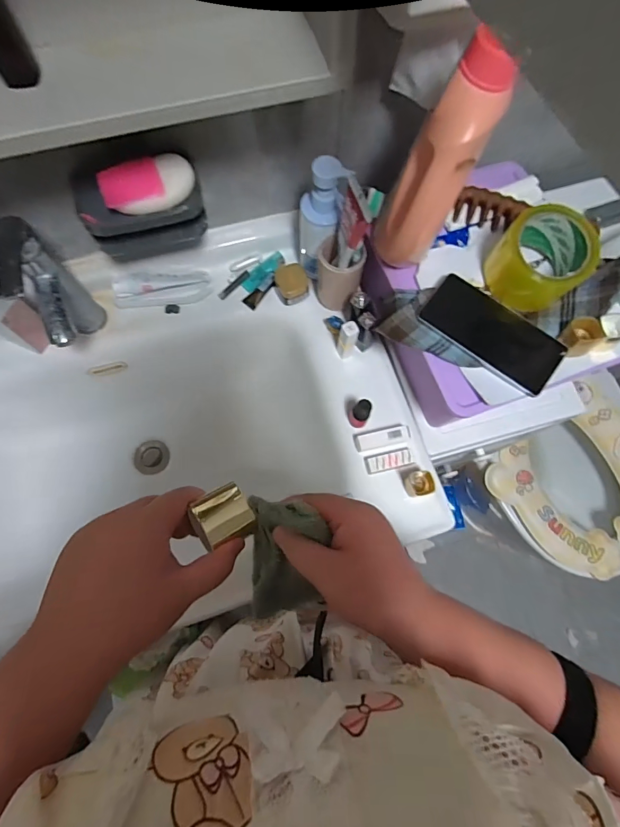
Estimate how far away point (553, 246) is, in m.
0.439
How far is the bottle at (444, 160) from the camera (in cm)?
41.6
